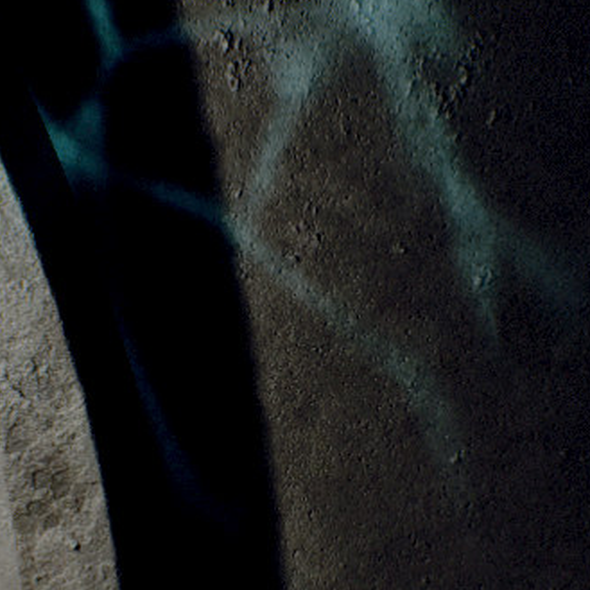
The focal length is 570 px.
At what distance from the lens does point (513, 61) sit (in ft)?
4.25

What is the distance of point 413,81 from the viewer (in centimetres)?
134

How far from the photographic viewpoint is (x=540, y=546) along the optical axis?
1146mm

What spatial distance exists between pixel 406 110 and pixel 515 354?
59 cm

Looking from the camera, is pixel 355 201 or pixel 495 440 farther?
pixel 355 201

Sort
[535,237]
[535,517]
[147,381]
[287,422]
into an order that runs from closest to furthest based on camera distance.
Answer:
[535,517]
[535,237]
[287,422]
[147,381]

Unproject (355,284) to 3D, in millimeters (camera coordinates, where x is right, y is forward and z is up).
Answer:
(146, 1374, 15)

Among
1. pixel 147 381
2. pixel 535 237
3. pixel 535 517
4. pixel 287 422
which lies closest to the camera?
pixel 535 517

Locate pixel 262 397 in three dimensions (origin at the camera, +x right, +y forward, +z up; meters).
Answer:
(-0.08, 1.40, -0.26)

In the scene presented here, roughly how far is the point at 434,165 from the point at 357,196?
0.18 meters

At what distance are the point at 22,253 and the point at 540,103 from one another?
1178 millimetres

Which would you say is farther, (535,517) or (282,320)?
(282,320)

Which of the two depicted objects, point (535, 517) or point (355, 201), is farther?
point (355, 201)

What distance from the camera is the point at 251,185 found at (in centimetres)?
143

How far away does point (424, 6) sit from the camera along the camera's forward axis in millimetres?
1316

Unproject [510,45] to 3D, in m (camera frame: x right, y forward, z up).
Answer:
(0.45, 1.30, 0.51)

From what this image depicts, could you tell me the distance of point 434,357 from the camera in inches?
51.5

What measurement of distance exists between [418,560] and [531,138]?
95cm

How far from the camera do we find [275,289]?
55.9 inches

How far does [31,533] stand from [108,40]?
116 centimetres

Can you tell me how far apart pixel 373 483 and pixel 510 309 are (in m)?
0.50

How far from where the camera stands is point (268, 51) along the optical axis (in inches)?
54.6

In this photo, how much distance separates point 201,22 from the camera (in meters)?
1.40
